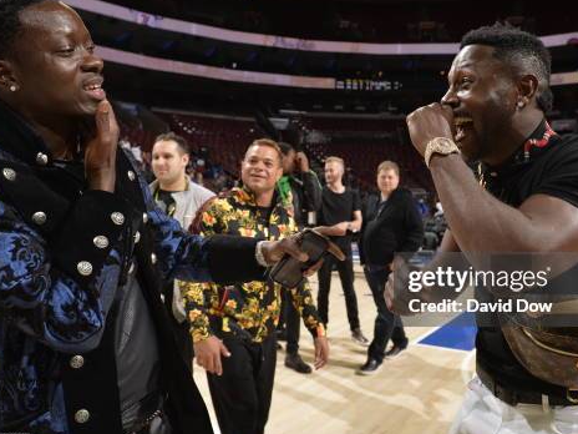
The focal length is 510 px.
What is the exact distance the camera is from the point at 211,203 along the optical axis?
271 centimetres

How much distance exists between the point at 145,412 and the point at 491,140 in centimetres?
115

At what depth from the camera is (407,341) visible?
209 inches

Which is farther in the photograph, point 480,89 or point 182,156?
point 182,156

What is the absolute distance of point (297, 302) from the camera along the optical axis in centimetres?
290

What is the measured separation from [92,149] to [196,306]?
147cm

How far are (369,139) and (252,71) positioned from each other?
6757 mm

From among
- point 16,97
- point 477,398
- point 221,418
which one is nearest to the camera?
point 16,97

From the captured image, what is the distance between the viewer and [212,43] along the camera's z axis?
23.1 metres

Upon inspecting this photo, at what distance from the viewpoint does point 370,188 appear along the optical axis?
22057 millimetres

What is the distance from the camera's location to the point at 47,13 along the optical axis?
3.73 feet

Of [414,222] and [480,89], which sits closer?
[480,89]

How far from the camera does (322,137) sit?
25.3 m

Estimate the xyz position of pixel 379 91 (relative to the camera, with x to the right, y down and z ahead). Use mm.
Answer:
(4560, -6314, 25142)

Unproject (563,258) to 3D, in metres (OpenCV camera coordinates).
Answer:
(0.61, 0.09, 1.08)

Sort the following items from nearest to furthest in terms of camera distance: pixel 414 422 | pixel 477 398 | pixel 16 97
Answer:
pixel 16 97
pixel 477 398
pixel 414 422

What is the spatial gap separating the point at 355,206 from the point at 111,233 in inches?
188

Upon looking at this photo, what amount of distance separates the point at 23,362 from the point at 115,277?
26 centimetres

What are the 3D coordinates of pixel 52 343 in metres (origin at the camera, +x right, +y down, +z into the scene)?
(-0.44, 0.24, 0.98)

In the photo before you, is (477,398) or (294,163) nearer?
(477,398)

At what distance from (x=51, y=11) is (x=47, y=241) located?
0.51 metres

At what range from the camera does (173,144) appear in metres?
3.84

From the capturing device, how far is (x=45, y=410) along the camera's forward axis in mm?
1093
